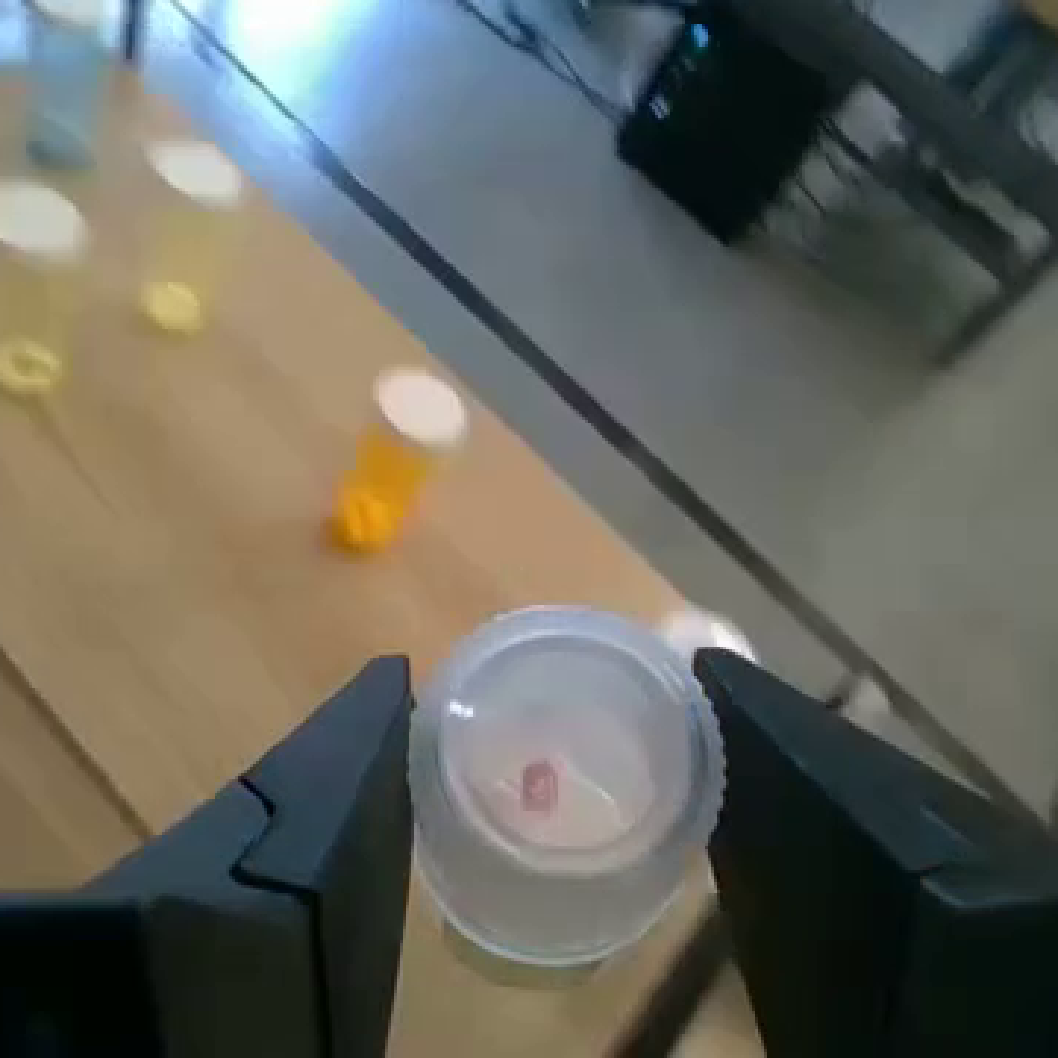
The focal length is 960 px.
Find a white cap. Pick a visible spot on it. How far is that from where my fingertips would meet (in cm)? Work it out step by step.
Where the fingertips would meet: at (561, 692), depth ~ 10.9 cm
White cap: at (421, 407), depth ~ 26.8 cm
Forward = object depth - fingertip depth = 26.8 - 10.9 = 15.9 cm
Right of the fingertips ~ -2.4 cm
Down from the fingertips ~ -5.3 cm
Distance = sqrt(forward**2 + right**2 + down**2) = sqrt(15.9**2 + (-2.4)**2 + (-5.3)**2) = 16.9 cm
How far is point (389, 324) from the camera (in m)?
0.377
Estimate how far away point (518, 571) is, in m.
0.328
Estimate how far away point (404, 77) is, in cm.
260.0
